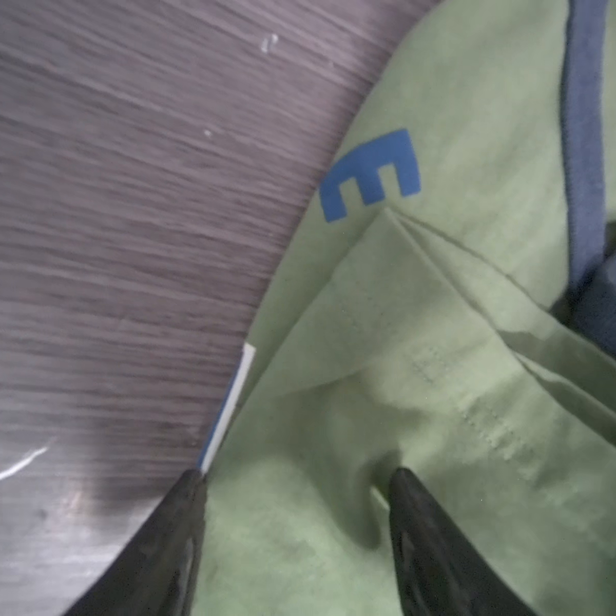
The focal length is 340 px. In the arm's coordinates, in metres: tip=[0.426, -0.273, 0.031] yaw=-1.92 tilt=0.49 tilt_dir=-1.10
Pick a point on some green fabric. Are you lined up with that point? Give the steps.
Green fabric: pixel (376, 311)
Spot straight below the gripper: (282, 487)
Offset right in the picture ≈ 0.025 m
Offset up in the picture ≈ 0.048 m
Picture right, in the arm's axes = (cos(yaw), sin(yaw)) = (cos(-1.92), sin(-1.92)) = (-0.342, -0.940)
Picture up, in the arm's axes = (-sin(yaw), cos(yaw)) = (0.940, -0.342)
Move = offset right · picture right + offset up · picture up = 0.025 · (-0.342, -0.940) + 0.048 · (0.940, -0.342) = (0.037, -0.040) m
Target = tip + move = (0.426, -0.273) + (0.037, -0.040) = (0.463, -0.313) m
Length of the move = √(0.037² + (-0.040)²) = 0.054 m
Lined up (within 0.02 m)? 0.054 ≥ 0.02, so no
